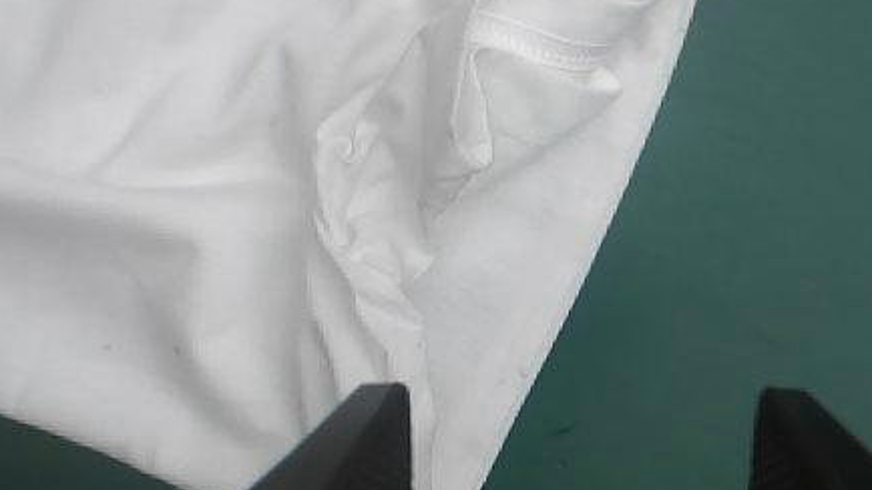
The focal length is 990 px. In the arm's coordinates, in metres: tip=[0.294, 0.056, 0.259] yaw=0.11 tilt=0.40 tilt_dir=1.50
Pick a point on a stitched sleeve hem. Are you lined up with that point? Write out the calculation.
Stitched sleeve hem: at (533, 41)
Going straight down, the gripper lands at: (530, 319)
Offset right in the image ≈ -0.001 m
Offset up in the image ≈ 0.079 m
Image right, in the arm's axes = (cos(yaw), sin(yaw)) = (cos(0.11), sin(0.11)) = (0.994, 0.110)
Image up, in the arm's axes = (-sin(yaw), cos(yaw)) = (-0.110, 0.994)
Move = offset right × image right + offset up × image up = -0.001 × (0.994, 0.110) + 0.079 × (-0.110, 0.994) = (-0.010, 0.078) m
New position = tip + move = (0.294, 0.056) + (-0.010, 0.078) = (0.284, 0.134) m
Distance to move = √((-0.010)² + 0.078²) = 0.079 m
Lined up (within 0.02 m)? 0.079 ≥ 0.02, so no
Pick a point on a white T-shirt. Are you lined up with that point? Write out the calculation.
White T-shirt: at (155, 41)
Going straight down, the gripper lands at: (530, 319)
Offset right in the image ≈ -0.108 m
Offset up in the image ≈ 0.077 m
Image right, in the arm's axes = (cos(yaw), sin(yaw)) = (cos(0.11), sin(0.11)) = (0.994, 0.110)
Image up, in the arm's axes = (-sin(yaw), cos(yaw)) = (-0.110, 0.994)
Move = offset right × image right + offset up × image up = -0.108 × (0.994, 0.110) + 0.077 × (-0.110, 0.994) = (-0.116, 0.065) m
New position = tip + move = (0.294, 0.056) + (-0.116, 0.065) = (0.178, 0.121) m
Distance to move = √((-0.116)² + 0.065²) = 0.133 m
Lined up (within 0.02 m)? 0.133 ≥ 0.02, so no
